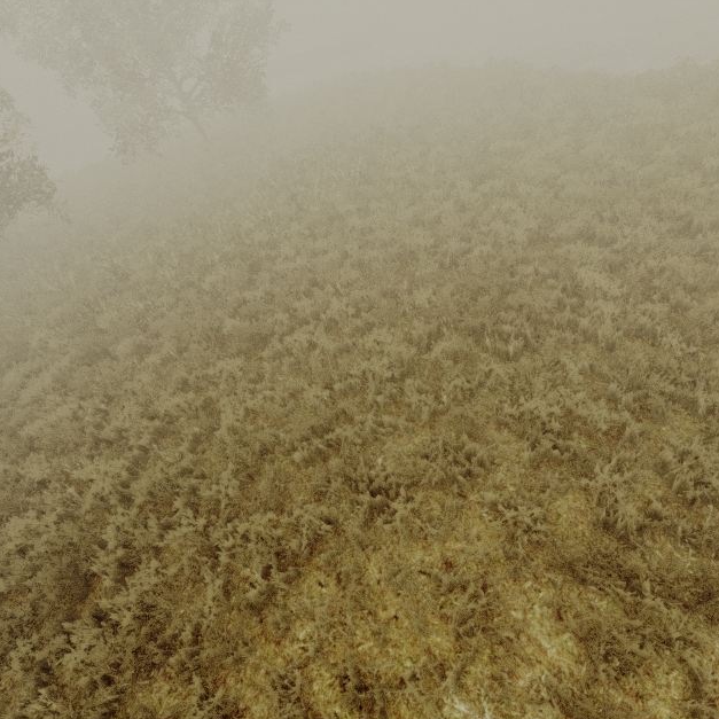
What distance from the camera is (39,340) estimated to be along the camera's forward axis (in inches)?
382

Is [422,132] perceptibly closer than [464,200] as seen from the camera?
No

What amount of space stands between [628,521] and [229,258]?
33.4ft

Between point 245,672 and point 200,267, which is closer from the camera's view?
point 245,672

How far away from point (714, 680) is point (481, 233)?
24.4 feet

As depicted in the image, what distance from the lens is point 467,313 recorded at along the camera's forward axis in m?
6.31

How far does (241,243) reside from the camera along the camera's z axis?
1040 centimetres

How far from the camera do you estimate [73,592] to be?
4.45m

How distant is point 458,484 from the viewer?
14.9ft

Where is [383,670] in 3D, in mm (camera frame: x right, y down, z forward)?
(209, 2712, 3179)

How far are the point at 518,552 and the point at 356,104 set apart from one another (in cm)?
2151

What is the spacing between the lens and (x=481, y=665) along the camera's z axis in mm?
3317

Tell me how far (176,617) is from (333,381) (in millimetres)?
3661

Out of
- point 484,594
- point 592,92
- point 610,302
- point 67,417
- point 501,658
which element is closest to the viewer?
point 501,658

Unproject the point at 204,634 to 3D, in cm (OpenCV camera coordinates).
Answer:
(-155, 276, 365)

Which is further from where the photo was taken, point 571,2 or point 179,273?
point 571,2

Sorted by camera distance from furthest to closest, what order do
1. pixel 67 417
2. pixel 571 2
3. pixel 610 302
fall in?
1. pixel 571 2
2. pixel 67 417
3. pixel 610 302

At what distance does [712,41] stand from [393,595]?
22.6 meters

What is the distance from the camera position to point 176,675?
3838 mm

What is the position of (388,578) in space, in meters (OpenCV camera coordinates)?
(0.30, 2.34, 3.90)

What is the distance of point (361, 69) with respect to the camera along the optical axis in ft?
106
